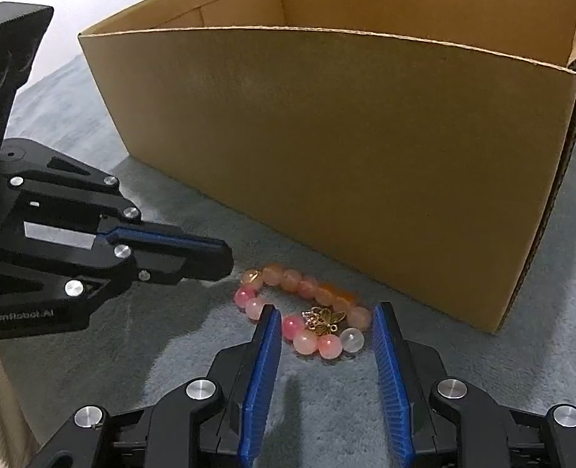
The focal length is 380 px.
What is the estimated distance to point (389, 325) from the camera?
0.341 feet

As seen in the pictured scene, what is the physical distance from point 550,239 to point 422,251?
0.086m

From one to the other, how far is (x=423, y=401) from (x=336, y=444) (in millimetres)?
61

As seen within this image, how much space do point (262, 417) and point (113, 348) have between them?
0.388ft

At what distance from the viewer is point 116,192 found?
17.3 centimetres

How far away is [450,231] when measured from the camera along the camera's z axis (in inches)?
4.33

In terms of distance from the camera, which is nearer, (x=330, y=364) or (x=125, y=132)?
(x=330, y=364)

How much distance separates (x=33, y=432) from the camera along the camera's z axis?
0.472ft

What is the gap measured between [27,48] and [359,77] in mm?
135

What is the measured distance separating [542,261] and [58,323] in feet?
0.658

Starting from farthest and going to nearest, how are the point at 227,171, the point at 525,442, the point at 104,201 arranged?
the point at 227,171, the point at 104,201, the point at 525,442

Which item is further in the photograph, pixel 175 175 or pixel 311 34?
pixel 175 175

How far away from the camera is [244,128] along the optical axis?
0.147 meters

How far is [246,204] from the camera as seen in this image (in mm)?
198

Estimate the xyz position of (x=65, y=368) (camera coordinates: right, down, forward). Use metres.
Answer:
(-0.117, 0.069, 0.166)

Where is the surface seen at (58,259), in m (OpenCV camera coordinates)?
(-0.082, 0.009, 0.119)

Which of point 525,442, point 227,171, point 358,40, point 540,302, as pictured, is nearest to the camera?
point 525,442

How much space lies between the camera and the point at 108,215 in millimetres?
158

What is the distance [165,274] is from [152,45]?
0.324 ft

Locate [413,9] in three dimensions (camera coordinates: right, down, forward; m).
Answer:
(0.097, -0.181, 0.259)

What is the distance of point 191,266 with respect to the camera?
0.158 metres

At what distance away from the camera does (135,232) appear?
0.150 meters

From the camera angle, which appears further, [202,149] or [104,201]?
[202,149]
